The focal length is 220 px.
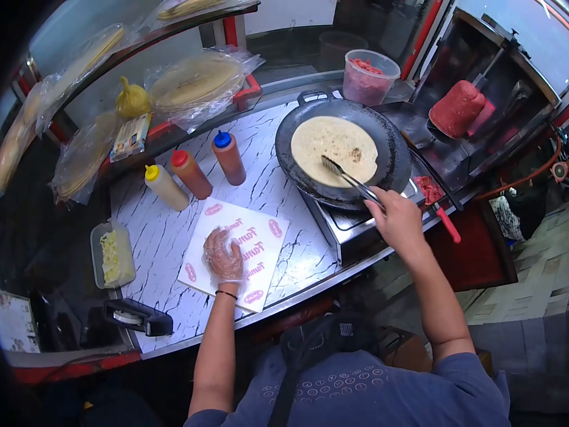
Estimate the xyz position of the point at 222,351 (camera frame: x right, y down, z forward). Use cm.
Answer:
(-14.1, 28.8, 38.3)

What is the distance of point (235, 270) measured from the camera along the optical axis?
49.6cm

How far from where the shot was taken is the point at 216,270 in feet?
1.612

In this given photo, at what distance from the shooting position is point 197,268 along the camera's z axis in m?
0.549

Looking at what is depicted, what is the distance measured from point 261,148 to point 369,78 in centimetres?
47.2

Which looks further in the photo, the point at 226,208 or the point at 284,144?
the point at 226,208

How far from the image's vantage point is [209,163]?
0.672 metres

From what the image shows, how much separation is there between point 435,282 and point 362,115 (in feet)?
1.519

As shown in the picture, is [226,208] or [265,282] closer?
[265,282]

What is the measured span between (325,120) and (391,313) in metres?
1.536

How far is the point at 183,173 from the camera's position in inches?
19.03

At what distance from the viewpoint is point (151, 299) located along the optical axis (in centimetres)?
52.1

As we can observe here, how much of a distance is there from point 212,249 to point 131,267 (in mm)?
301

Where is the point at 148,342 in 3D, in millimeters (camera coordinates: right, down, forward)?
(-421, 371, 475)

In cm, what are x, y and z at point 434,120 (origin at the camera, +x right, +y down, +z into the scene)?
(45.1, -29.7, 51.2)

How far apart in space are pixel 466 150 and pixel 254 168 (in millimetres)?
787

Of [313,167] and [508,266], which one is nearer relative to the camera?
[313,167]

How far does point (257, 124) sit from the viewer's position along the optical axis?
0.715 m

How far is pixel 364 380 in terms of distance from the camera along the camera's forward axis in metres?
0.230

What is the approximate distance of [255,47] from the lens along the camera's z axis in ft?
2.381

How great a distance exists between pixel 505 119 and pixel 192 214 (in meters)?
1.066
